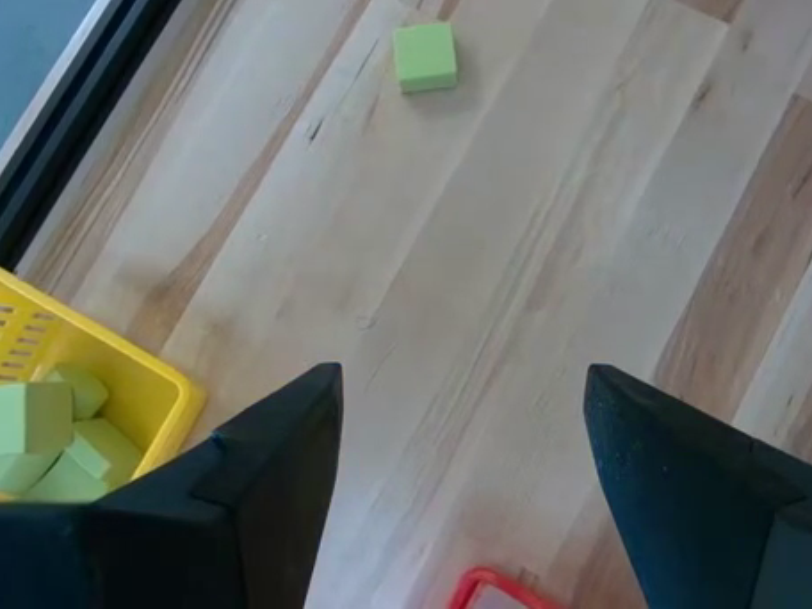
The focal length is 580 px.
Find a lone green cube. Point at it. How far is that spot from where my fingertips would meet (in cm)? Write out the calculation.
Where the fingertips would meet: pixel (474, 394), depth ≈ 11.0 cm
Lone green cube: pixel (424, 56), depth ≈ 29.8 cm
Ahead = object depth − fingertip depth = 29.8 − 11.0 = 18.8 cm
Right of the fingertips ≈ -0.8 cm
Down from the fingertips ≈ -14.2 cm
Total distance = √(ahead² + right² + down²) = √(18.8² + (-0.8)² + (-14.2)²) = 23.6 cm
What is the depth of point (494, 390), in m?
0.289
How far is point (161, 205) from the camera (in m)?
0.310
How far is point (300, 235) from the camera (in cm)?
30.4
